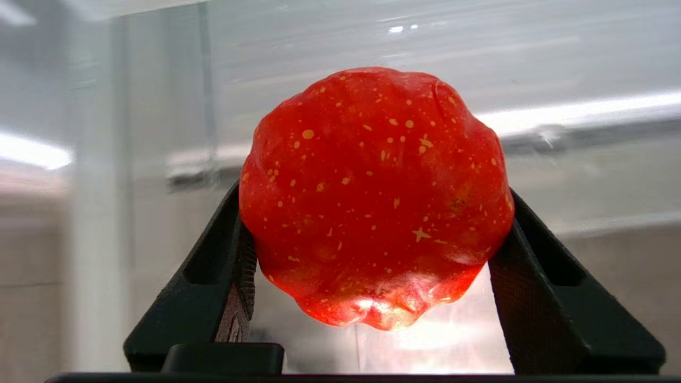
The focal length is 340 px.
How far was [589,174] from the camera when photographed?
25.9 centimetres

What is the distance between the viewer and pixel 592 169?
0.259m

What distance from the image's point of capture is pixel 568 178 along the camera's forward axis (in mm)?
260
